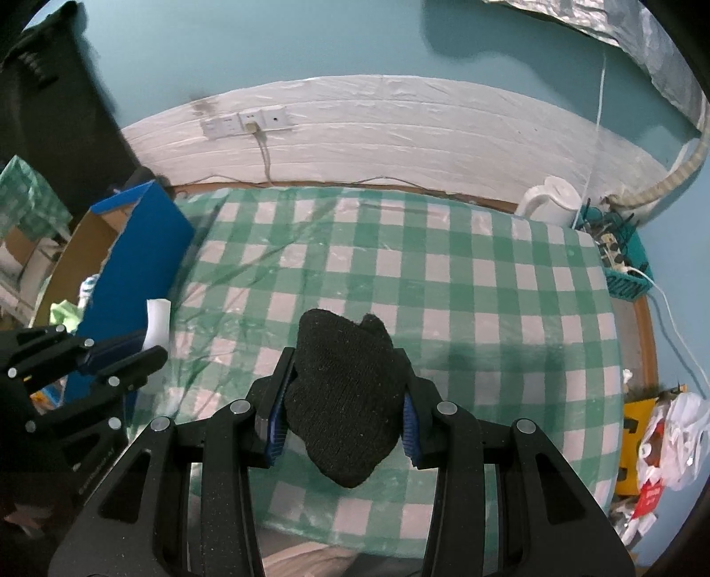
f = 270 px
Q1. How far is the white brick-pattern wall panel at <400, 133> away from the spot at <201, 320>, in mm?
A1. Roughly 684 mm

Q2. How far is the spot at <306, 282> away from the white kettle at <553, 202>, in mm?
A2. Roughly 616 mm

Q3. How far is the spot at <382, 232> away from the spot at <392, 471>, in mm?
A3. Roughly 270 mm

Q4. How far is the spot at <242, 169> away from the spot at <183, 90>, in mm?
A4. Roughly 393 mm

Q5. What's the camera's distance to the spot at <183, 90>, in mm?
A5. Roughly 608 mm

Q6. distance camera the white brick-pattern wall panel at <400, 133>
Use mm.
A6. Roughly 669 mm

